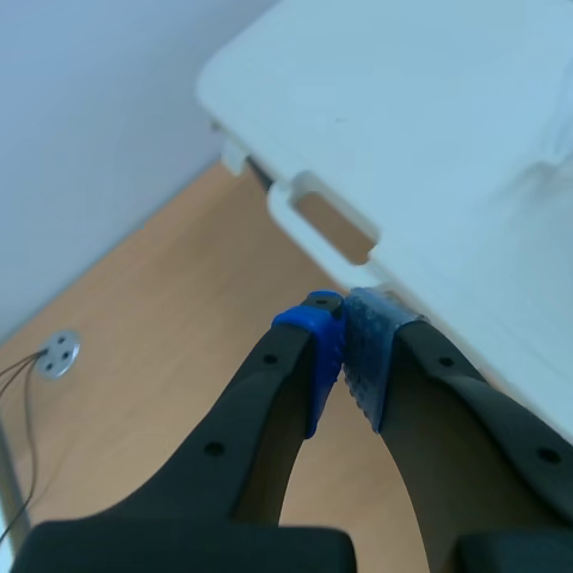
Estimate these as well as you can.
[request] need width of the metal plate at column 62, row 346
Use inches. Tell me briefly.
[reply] The metal plate at column 62, row 346 measures 3.1 in across.
